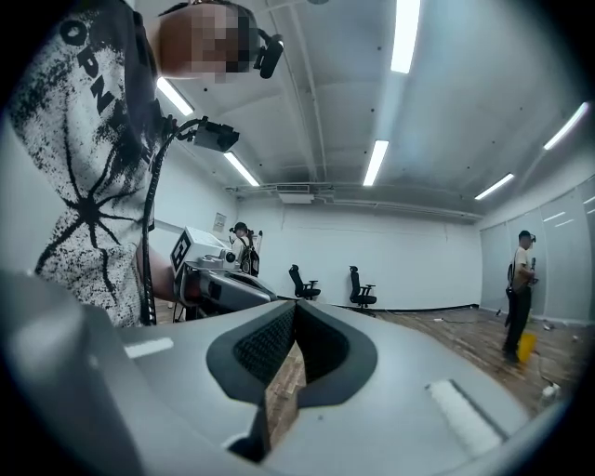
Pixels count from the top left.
depth of point (322, 175)
[feet] -> 12.2 feet
What's the extra depth of point (224, 223) beyond point (319, 147) in feet? -> 4.8 feet
Distance of point (334, 290) from camera < 30 feet? -> yes
How far is point (303, 283) from me, looking through this camera in feet? -> 12.3 feet
